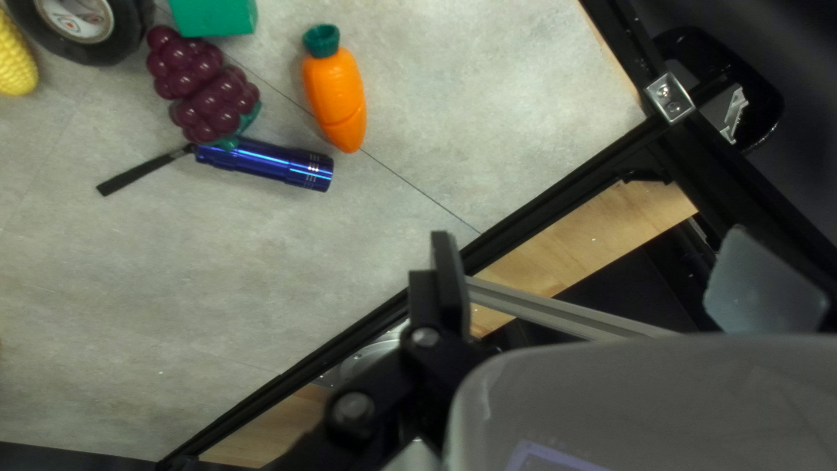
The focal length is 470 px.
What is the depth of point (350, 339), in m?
0.51
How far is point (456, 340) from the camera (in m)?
0.10
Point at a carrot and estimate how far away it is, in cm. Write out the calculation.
Location: (332, 82)
Opposite edges: (307, 96), (361, 82)
Size in the image = sqrt((361 - 307)^2 + (96 - 82)^2) = 56 px
Actual size ≈ 3.2 cm
Distance from the camera = focal length * actual size / size in the image = 470 * 3.2 / 56 = 26.9 cm
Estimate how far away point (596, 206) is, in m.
0.42
